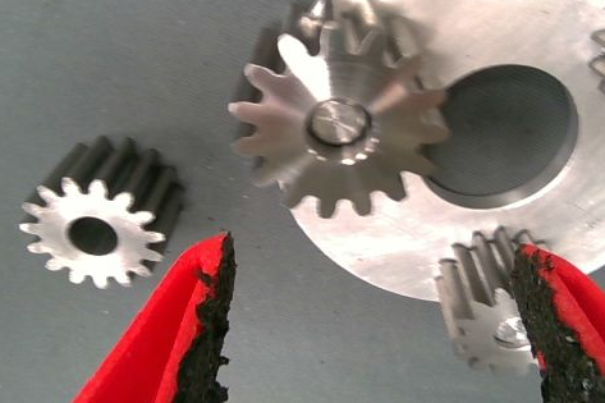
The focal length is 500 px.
Width of the small silver toothed gear at pixel 106,207 please. Measure in centimeters. Leave out the unit.
4.2
please estimate depth for the small silver toothed gear at pixel 106,207
Measure in centimeters. Leave out the unit.
14.6
